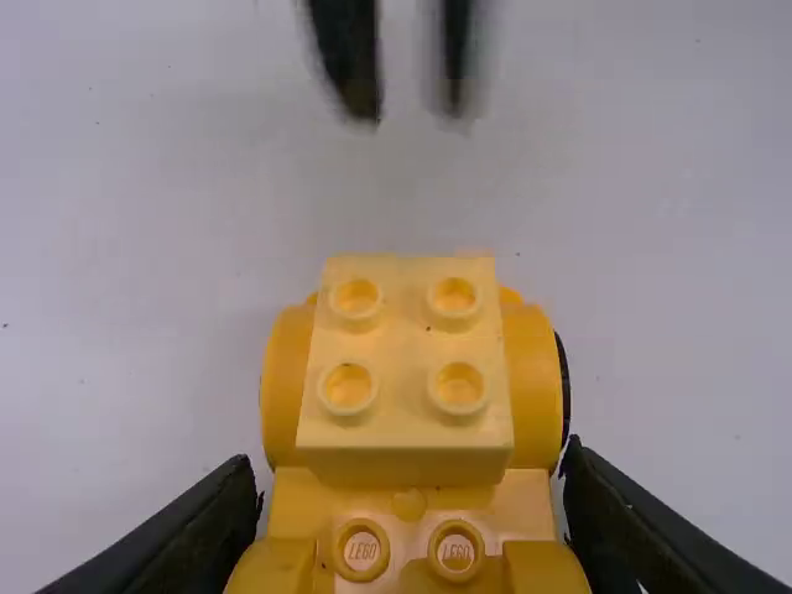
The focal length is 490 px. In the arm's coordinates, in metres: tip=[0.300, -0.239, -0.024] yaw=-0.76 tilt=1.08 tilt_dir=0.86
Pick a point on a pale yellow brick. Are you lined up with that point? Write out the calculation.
Pale yellow brick: pixel (406, 334)
Spot straight below the gripper: (409, 477)
Offset right in the picture ≈ 0.003 m
Offset up in the picture ≈ 0.015 m
Picture right, in the arm's axes = (cos(yaw), sin(yaw)) = (cos(-0.76), sin(-0.76)) = (0.725, -0.689)
Picture up, in the arm's axes = (-sin(yaw), cos(yaw)) = (0.689, 0.725)
Move = offset right × picture right + offset up × picture up = 0.003 × (0.725, -0.689) + 0.015 × (0.689, 0.725) = (0.013, 0.009) m
New position = tip + move = (0.300, -0.239) + (0.013, 0.009) = (0.313, -0.230) m
Distance to move = √(0.013² + 0.009²) = 0.016 m
Lined up (within 0.02 m)? 0.016 < 0.02, so yes
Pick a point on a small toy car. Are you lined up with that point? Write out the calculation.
Small toy car: pixel (291, 501)
Spot straight below the gripper: (409, 477)
Offset right in the picture ≈ -0.019 m
Offset up in the picture ≈ -0.007 m
Picture right, in the arm's axes = (cos(yaw), sin(yaw)) = (cos(-0.76), sin(-0.76)) = (0.725, -0.689)
Picture up, in the arm's axes = (-sin(yaw), cos(yaw)) = (0.689, 0.725)
Move = offset right × picture right + offset up × picture up = -0.019 × (0.725, -0.689) + (-0.007) × (0.689, 0.725) = (-0.019, 0.008) m
New position = tip + move = (0.300, -0.239) + (-0.019, 0.008) = (0.281, -0.231) m
Distance to move = √((-0.019)² + 0.008²) = 0.021 m
Lined up (within 0.02 m)? 0.021 ≥ 0.02, so no
